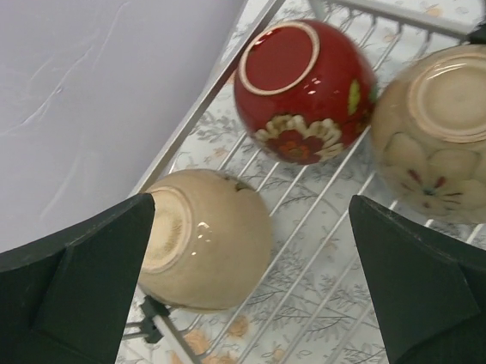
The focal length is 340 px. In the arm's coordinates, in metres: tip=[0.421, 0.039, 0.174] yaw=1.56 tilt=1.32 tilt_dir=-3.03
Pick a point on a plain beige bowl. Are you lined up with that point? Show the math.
Plain beige bowl: at (205, 237)
Spot straight below the gripper: (332, 253)
Error right in the picture ≈ -0.060 m
Error up in the picture ≈ 0.000 m
Picture right, in the arm's axes = (cos(yaw), sin(yaw)) = (cos(1.56), sin(1.56)) = (0.011, 1.000)
Picture up, in the arm's axes = (-sin(yaw), cos(yaw)) = (-1.000, 0.011)
Move = error right * picture right + error up * picture up = -0.060 * (0.011, 1.000) + 0.000 * (-1.000, 0.011) = (-0.001, -0.060) m
Goal = tip + move = (0.421, 0.039) + (-0.001, -0.060) = (0.420, -0.021) m
Distance to move = sqrt((-0.001)^2 + (-0.060)^2) = 0.060 m
Lined up (within 0.02 m)? 0.060 >= 0.02, so no
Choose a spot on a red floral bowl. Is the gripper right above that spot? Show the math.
Red floral bowl: at (300, 91)
Spot straight below the gripper: (332, 253)
Error right in the picture ≈ 0.012 m, after correcting for the viewing angle (in raw pixels, the point is left of the landing spot)
Error up in the picture ≈ 0.086 m
Picture right, in the arm's axes = (cos(yaw), sin(yaw)) = (cos(1.56), sin(1.56)) = (0.011, 1.000)
Picture up, in the arm's axes = (-sin(yaw), cos(yaw)) = (-1.000, 0.011)
Move = error right * picture right + error up * picture up = 0.012 * (0.011, 1.000) + 0.086 * (-1.000, 0.011) = (-0.086, 0.013) m
Goal = tip + move = (0.421, 0.039) + (-0.086, 0.013) = (0.335, 0.052) m
Distance to move = sqrt((-0.086)^2 + 0.013^2) = 0.087 m
Lined up (within 0.02 m)? 0.087 >= 0.02, so no
